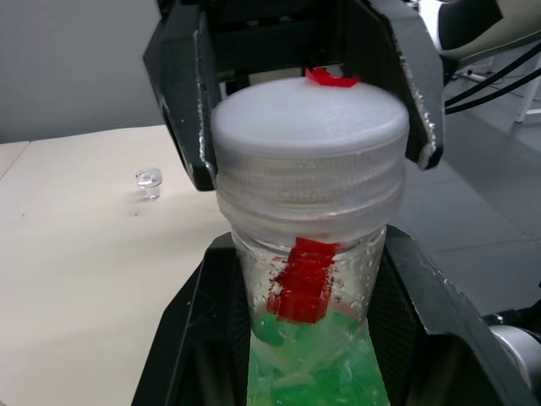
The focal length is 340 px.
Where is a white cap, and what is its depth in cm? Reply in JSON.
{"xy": [310, 152], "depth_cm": 5.1}
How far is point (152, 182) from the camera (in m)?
0.38
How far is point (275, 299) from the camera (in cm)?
6.5
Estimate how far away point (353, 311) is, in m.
0.07
